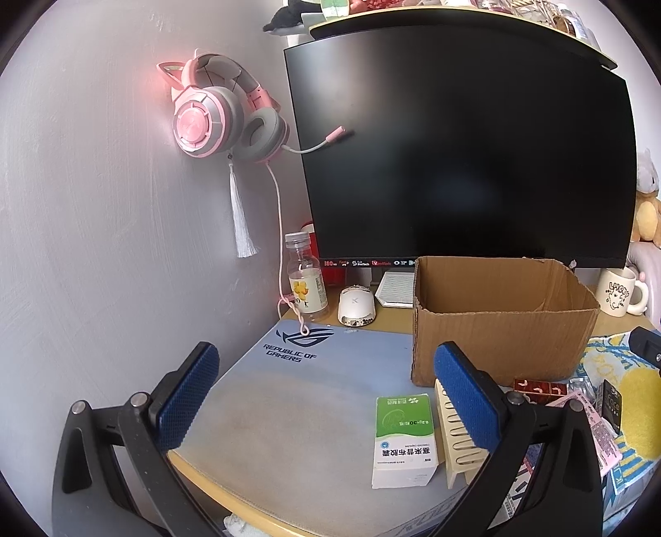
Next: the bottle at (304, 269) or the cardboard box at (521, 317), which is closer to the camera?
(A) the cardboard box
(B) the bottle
(A) the cardboard box
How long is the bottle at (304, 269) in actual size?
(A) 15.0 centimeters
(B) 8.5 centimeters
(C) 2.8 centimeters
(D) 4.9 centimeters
(A) 15.0 centimeters
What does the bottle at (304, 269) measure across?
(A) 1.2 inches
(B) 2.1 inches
(B) 2.1 inches
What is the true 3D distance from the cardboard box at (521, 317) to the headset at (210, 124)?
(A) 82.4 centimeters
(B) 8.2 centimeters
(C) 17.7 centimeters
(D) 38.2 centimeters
(D) 38.2 centimeters
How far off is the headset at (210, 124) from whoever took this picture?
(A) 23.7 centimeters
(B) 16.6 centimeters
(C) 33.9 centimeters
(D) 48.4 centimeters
(A) 23.7 centimeters
